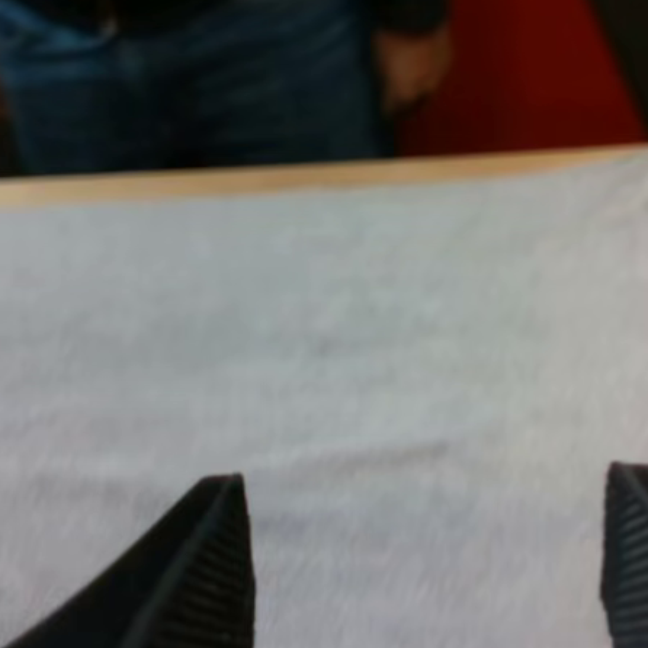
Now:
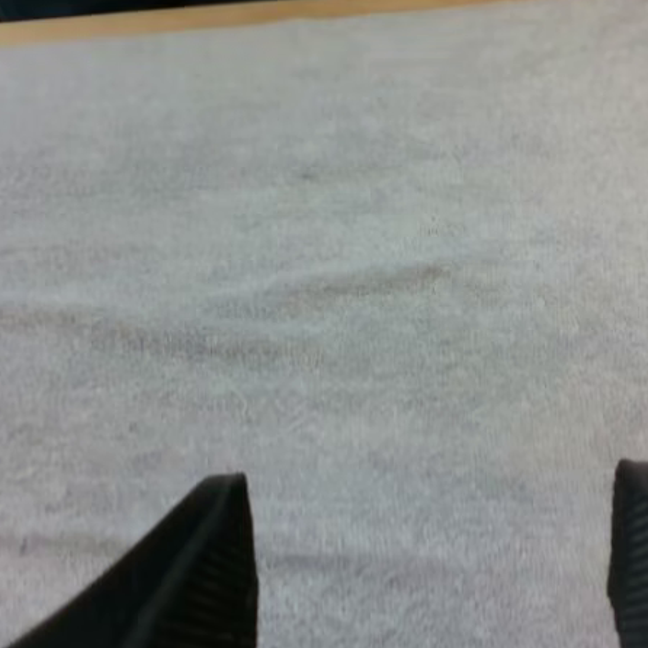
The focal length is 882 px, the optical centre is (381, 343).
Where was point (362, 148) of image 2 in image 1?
[374, 322]
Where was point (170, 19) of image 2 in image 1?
[196, 183]
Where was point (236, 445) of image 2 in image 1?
[267, 621]
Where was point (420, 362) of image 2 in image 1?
[432, 540]
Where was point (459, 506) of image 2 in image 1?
out of view
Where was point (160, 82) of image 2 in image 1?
[188, 248]
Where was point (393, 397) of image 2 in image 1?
[408, 575]
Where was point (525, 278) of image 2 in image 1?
[524, 457]
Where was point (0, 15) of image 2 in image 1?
[26, 167]
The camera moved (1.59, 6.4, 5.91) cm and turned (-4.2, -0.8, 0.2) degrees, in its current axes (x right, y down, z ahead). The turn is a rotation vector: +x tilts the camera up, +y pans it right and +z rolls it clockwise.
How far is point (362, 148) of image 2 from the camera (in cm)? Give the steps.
Same point in image 1: (374, 322)
Lens distortion: small
Without the rotation = (374, 322) rotated by (4.2, 0.8, -0.2) degrees = (386, 257)
Disparity in y = 257 - 148 = 109 px
Pixels from centre = 257 - 343 = -86 px
Depth = (focal length * move down - pixels from centre * move ahead) / disparity = (882 * 6.4 - (-86) * 5.91) / 109 = (5644.8 - (-508.26)) / 109 = 6153.06 / 109 = 56.5 cm
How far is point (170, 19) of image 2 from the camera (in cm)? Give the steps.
Same point in image 1: (196, 183)
Lens distortion: small
Without the rotation = (196, 183) rotated by (4.2, 0.8, -0.2) degrees = (205, 116)
Disparity in y = 116 - 19 = 97 px
Pixels from centre = 116 - 343 = -227 px
Depth = (focal length * move down - pixels from centre * move ahead) / disparity = (882 * 6.4 - (-227) * 5.91) / 97 = (5644.8 - (-1341.57)) / 97 = 6986.37 / 97 = 72.0 cm
